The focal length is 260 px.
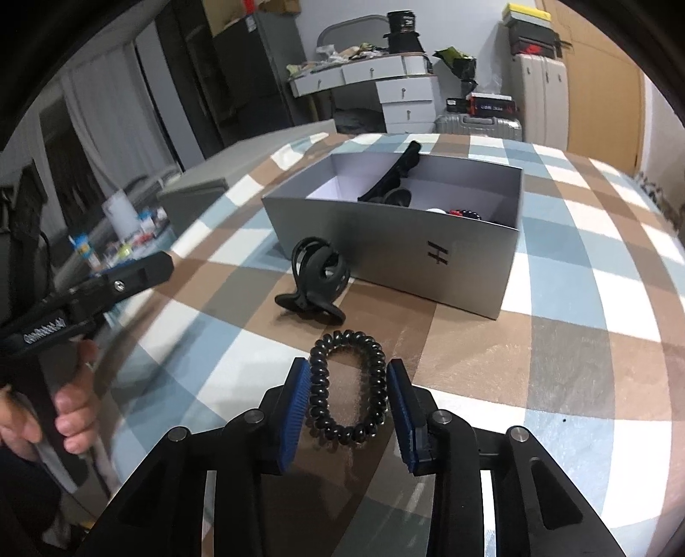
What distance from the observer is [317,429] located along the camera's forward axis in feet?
0.407

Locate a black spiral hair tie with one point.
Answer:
[348,385]

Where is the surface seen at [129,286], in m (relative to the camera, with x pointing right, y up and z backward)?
(-0.114, 0.006, -0.102)

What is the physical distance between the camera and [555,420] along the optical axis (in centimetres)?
9.2

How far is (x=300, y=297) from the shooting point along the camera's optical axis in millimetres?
157

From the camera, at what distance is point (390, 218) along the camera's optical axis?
0.449 feet

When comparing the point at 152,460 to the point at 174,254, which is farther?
the point at 174,254

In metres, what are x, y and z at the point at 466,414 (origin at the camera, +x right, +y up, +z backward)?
(0.057, -0.057, -0.111)

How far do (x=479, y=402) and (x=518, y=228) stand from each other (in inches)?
3.40

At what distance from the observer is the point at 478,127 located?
1008 mm

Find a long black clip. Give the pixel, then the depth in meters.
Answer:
(392, 178), 0.200 meters

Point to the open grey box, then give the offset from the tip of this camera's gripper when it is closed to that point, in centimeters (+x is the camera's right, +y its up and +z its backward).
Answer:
(397,253), offset (2.7, 6.2, -2.2)

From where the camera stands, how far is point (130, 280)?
0.335 ft

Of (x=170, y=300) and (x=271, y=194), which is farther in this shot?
(x=170, y=300)

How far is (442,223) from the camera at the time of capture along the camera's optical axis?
0.121 meters

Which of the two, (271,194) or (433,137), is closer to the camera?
(271,194)

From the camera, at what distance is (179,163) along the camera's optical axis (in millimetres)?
2347

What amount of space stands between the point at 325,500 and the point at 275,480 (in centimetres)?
2.8

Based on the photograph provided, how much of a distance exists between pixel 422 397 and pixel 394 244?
9.0 cm

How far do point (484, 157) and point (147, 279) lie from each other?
0.430 meters
